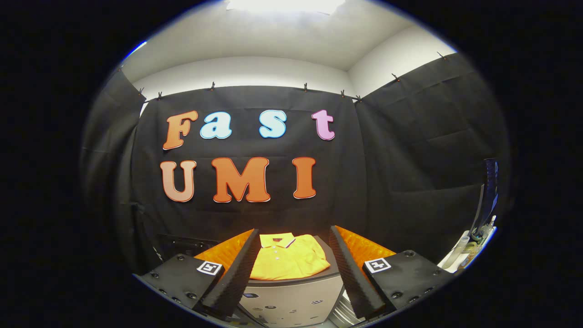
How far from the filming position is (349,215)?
1.090 metres

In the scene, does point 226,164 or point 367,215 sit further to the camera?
point 367,215

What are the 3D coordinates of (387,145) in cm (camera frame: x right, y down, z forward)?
(74.3, -19.3, 101.2)

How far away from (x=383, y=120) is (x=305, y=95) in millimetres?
738

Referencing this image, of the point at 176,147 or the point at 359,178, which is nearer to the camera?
the point at 176,147

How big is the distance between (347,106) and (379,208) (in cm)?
113.2

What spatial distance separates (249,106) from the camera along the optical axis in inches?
40.21

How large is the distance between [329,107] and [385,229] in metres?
1.321

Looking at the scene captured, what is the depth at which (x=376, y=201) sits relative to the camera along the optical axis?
1060 millimetres

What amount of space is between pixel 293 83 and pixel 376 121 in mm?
1138

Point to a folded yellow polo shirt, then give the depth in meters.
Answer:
[288,259], 0.388 meters

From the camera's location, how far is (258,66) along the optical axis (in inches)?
57.35

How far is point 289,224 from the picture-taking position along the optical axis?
0.958 m

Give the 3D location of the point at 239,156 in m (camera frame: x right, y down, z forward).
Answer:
(-0.381, -0.069, 0.941)

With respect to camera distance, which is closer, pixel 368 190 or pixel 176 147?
pixel 176 147

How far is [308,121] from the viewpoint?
1.134m

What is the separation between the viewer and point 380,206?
1.019 m

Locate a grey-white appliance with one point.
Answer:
[291,298]

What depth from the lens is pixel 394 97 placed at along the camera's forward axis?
900mm
